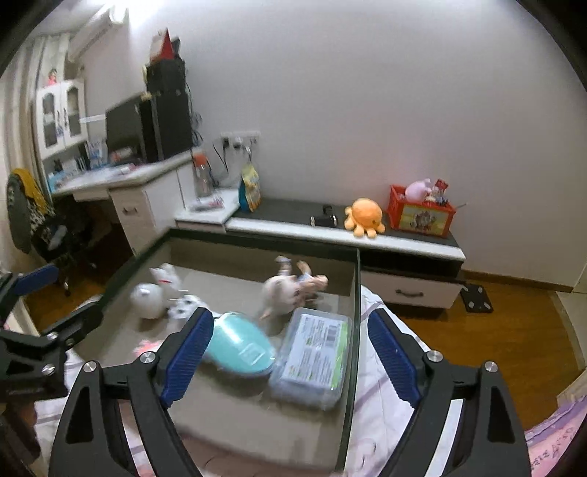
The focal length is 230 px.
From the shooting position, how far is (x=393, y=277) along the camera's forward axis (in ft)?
3.072

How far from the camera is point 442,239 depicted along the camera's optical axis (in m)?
0.934

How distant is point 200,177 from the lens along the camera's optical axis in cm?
117.1

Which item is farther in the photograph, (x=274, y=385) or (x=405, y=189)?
(x=405, y=189)

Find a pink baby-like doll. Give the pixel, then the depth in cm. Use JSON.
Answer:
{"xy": [290, 290], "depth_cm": 22.2}

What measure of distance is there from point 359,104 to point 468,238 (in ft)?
3.438

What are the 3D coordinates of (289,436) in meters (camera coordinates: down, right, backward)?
(0.151, 0.001, -0.140)

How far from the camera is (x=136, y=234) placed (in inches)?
39.13

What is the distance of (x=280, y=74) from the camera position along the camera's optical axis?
880 mm

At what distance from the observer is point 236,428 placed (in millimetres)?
144

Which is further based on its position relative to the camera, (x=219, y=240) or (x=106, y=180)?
(x=106, y=180)

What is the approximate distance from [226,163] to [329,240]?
2.514 ft

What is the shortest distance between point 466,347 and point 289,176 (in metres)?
1.358

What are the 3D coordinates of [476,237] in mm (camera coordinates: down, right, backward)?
(-89, 1222, -1091)

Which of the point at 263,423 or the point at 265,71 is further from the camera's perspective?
the point at 265,71

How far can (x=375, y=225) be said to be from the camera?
3.122ft

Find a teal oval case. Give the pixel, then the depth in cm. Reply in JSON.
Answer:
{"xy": [239, 347], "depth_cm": 18.0}

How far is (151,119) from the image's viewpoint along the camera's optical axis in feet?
2.671

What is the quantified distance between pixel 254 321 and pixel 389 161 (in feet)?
3.612

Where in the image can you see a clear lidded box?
(312, 352)
